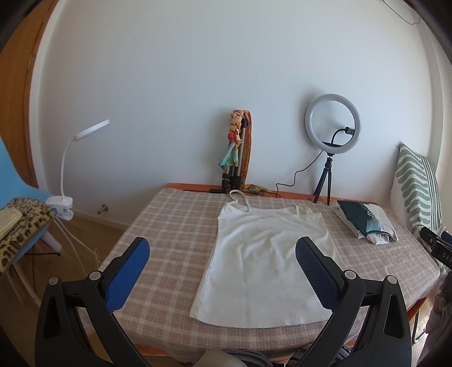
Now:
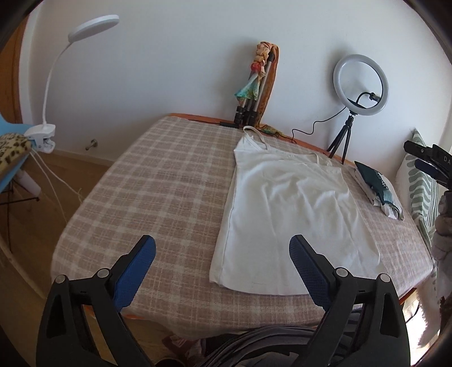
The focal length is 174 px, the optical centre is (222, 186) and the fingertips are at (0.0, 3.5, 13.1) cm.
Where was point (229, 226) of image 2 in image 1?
[206, 281]
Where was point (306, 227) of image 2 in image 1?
[274, 276]
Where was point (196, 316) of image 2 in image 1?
[181, 339]
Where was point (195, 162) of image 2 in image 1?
[186, 232]
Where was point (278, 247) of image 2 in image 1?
[246, 294]
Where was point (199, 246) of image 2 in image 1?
[185, 295]
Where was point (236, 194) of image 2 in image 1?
[214, 256]
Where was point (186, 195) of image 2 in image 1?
[178, 259]
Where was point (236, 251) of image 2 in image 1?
[211, 298]
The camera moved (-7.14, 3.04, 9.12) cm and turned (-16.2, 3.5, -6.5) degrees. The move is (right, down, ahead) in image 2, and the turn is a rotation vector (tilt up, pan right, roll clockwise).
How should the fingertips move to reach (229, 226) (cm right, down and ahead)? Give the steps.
In image 1: (206, 281)
Lens distortion: too large to triangulate
Estimated depth ≈ 23.0 cm
Right of the camera ≈ 1.0 cm
Down from the camera ≈ 5.5 cm
From the fingertips = (right, down, depth) − fingertips = (1.0, 5.5, 23.0) − (0.0, 3.5, 13.1) = (1.0, 2.0, 9.9) cm
Between the fingers? no
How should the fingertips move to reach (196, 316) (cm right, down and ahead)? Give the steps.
In image 1: (181, 339)
Lens distortion: too large to triangulate
Estimated depth ≈ 14.0 cm
Right of the camera ≈ -2.6 cm
Down from the camera ≈ 13.5 cm
From the fingertips = (right, down, depth) − fingertips = (-2.6, 13.5, 14.0) − (0.0, 3.5, 13.1) = (-2.6, 10.0, 0.9) cm
Between the fingers? no
